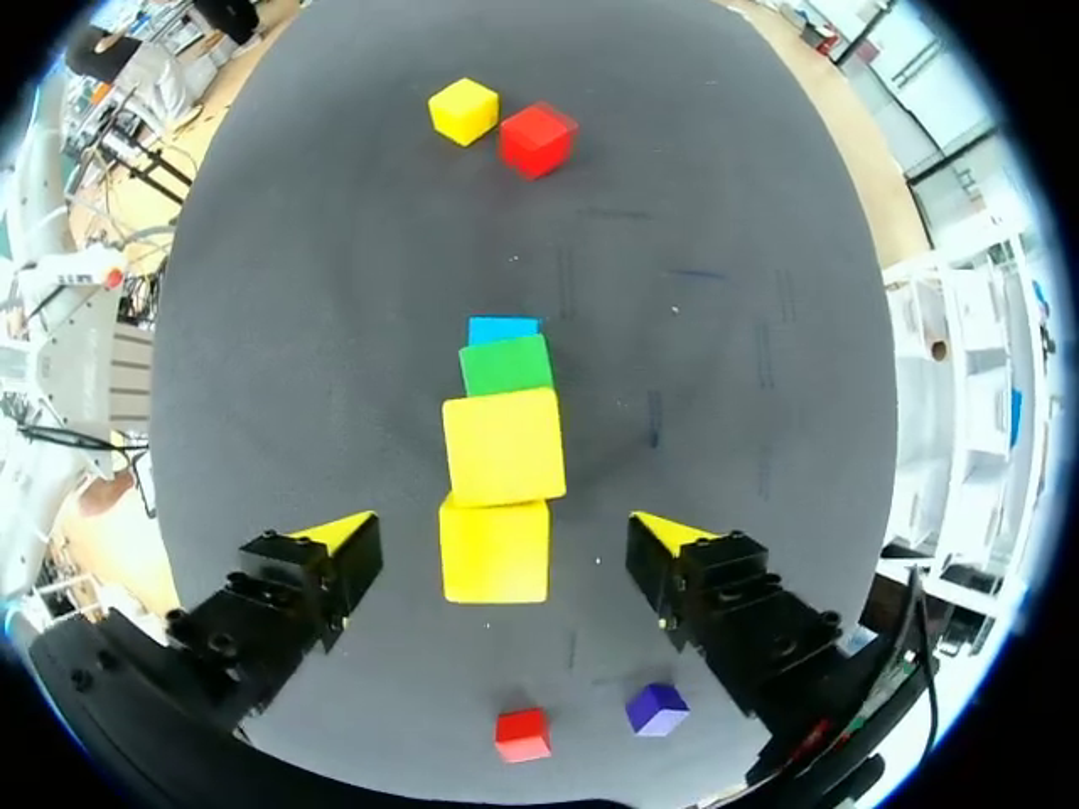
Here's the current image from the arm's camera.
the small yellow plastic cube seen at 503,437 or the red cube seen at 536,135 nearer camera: The small yellow plastic cube
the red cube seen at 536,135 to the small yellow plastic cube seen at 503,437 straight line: 0.167m
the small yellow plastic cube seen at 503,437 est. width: 0.030m
